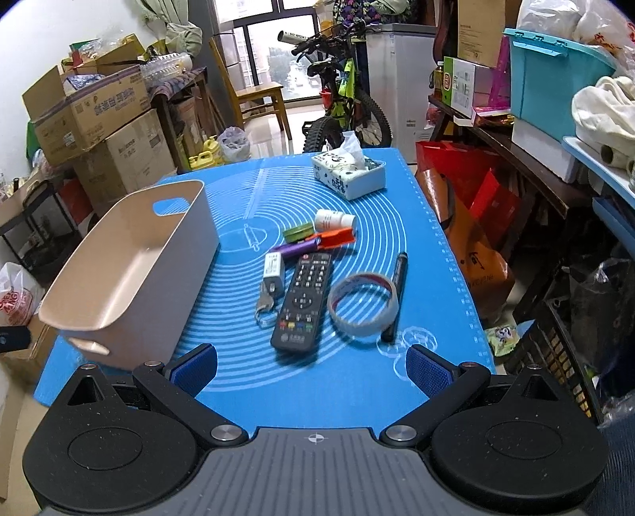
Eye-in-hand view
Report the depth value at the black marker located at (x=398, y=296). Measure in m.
The black marker located at (x=398, y=296) sits about 0.361 meters away.
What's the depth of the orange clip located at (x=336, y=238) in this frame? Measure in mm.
432 millimeters, roughly.
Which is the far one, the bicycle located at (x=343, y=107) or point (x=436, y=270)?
Probably the bicycle located at (x=343, y=107).
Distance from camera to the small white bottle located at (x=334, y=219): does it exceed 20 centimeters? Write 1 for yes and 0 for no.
1
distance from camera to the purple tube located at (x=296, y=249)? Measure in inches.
16.8 inches, roughly.
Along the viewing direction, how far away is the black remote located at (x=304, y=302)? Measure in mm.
Maybe 362 millimeters.
